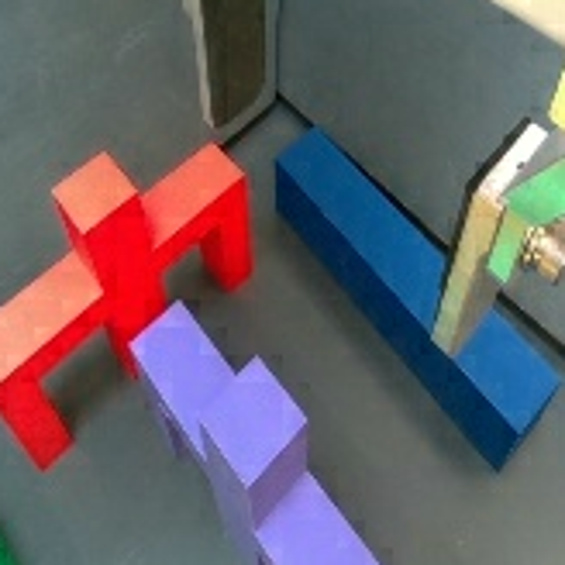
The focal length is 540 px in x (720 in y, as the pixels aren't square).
What's the camera depth reading for the red block located at (105, 270) in millimeters?

266 millimeters

how far away is the spot at (43, 242) from the camera in this shot
Use millimeters.

350 millimeters

how much further is the spot at (211, 366) than the spot at (294, 546) from the cam
Use millimeters.

40 millimeters

Could you tell me how far apart the blue bar located at (401, 284) and the spot at (277, 246) really are in millimeters?

99 millimeters

